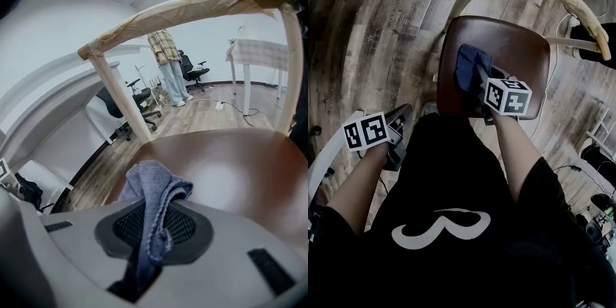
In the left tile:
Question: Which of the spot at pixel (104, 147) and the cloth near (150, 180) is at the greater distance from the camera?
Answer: the spot at pixel (104, 147)

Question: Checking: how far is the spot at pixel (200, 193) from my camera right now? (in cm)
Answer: 10.3 cm

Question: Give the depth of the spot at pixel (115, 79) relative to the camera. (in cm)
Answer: 14.2 cm

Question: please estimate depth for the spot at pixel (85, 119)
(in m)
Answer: 1.084 m

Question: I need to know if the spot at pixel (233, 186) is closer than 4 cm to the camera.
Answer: no

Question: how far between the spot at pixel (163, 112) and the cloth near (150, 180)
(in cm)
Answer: 156.2 cm

